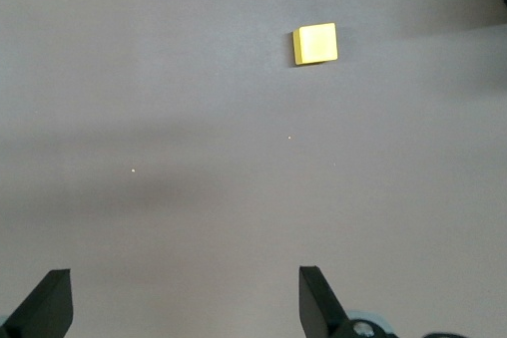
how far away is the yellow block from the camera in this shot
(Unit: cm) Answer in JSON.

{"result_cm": 52.6}

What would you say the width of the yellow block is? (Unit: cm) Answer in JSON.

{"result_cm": 5.5}

